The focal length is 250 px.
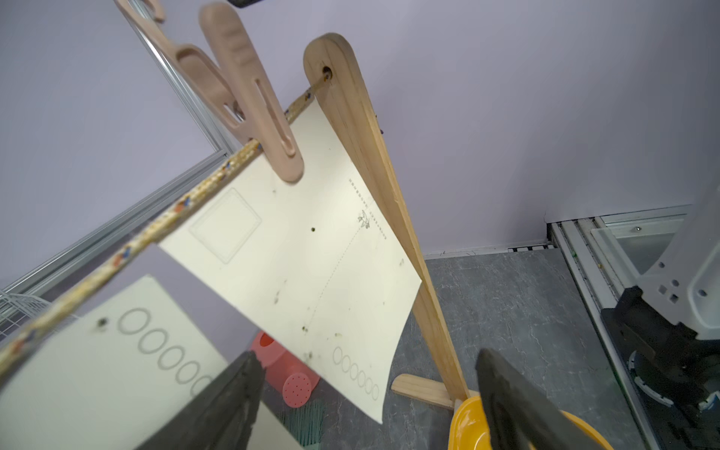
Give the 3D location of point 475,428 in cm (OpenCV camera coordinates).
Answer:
(14.8, 25.6, 33.4)

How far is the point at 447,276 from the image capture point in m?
0.578

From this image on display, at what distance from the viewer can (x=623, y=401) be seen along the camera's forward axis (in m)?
0.323

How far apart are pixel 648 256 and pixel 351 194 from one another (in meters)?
0.597

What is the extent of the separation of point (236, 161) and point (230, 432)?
0.282 ft

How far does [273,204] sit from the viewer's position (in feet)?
0.362

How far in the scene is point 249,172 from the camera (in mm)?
102

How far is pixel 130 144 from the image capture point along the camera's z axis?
0.509 metres

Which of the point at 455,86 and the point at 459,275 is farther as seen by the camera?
the point at 459,275

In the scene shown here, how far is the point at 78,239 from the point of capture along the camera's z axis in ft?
1.388

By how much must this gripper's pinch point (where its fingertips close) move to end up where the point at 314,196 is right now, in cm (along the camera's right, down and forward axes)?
(-2.5, -6.3, 3.4)

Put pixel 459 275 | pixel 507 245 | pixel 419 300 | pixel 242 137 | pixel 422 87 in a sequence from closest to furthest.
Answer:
pixel 242 137, pixel 419 300, pixel 422 87, pixel 459 275, pixel 507 245

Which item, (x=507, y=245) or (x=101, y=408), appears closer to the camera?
(x=101, y=408)

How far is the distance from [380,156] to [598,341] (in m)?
0.456

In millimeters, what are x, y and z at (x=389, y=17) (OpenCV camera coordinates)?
(45, -326, 431)

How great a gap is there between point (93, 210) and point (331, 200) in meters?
0.550

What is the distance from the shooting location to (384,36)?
1.469 feet

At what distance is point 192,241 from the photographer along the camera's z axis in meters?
0.084

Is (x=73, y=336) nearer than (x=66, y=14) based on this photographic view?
Yes

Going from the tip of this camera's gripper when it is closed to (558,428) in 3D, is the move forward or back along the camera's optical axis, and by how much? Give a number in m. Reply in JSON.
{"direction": "back", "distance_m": 0.035}

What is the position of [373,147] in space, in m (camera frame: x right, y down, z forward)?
(0.006, -0.043, 0.156)

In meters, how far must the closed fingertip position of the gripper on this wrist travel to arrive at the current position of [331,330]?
0.039

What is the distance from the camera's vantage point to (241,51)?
0.084 meters

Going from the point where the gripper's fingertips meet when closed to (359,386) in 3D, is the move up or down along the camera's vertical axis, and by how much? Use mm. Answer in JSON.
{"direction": "down", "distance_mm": 36}

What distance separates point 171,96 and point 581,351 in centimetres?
93.1

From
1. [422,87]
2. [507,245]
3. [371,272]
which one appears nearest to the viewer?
[371,272]

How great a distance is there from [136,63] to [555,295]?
37.29 inches
